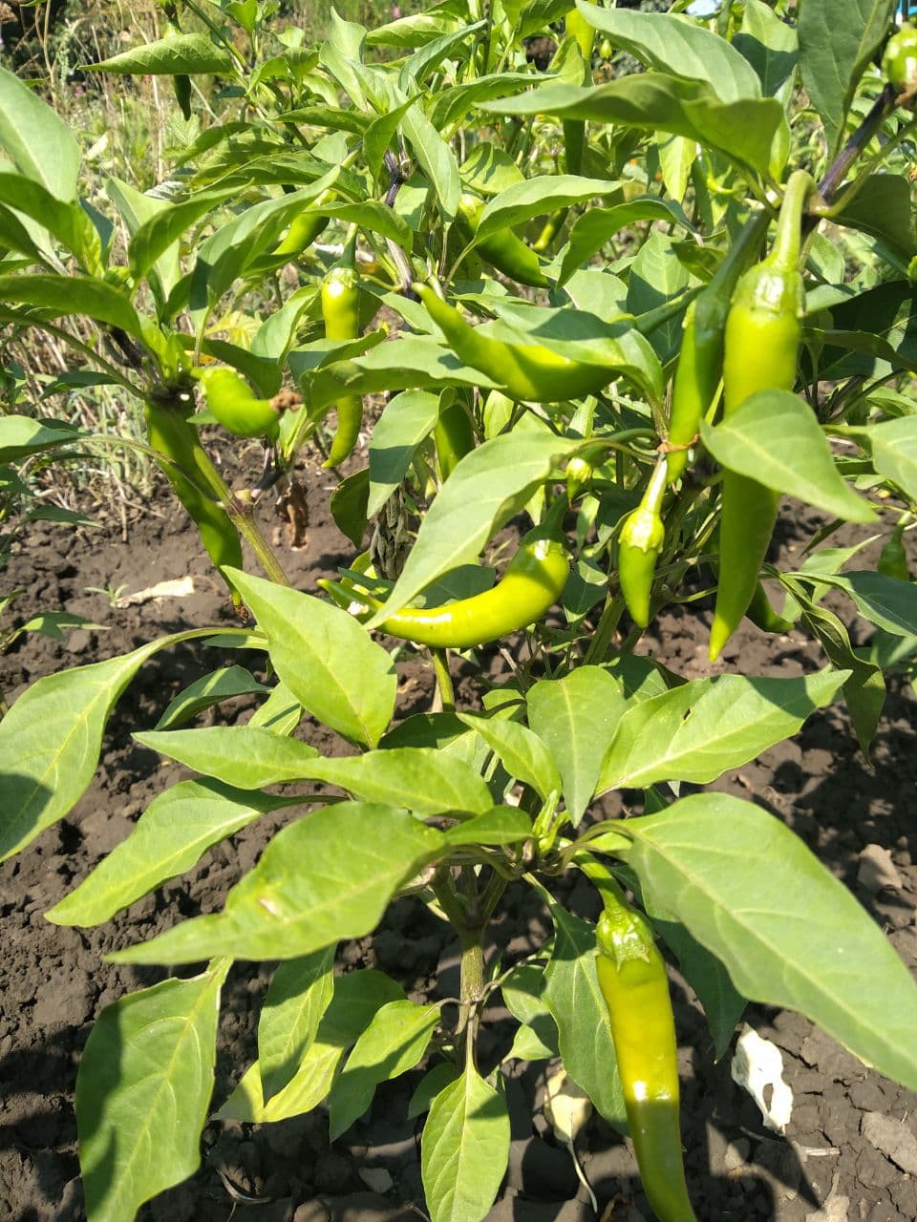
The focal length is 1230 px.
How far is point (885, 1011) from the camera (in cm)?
34.7
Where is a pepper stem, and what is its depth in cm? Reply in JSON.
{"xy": [791, 221], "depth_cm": 36.8}
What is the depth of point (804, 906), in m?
0.37
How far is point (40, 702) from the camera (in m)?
0.52
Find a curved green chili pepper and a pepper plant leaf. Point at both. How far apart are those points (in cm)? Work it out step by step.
Curved green chili pepper: pixel (742, 379), depth ≈ 37.6 cm
Pepper plant leaf: pixel (306, 887), depth ≈ 36.3 cm
Gap across the image ≈ 20.1 cm
Depth gap = 37.6 - 36.3 = 1.3 cm
Straight-line distance = √(gap across the image² + depth gap²) = √(20.1² + 1.3²) = 20.1 cm
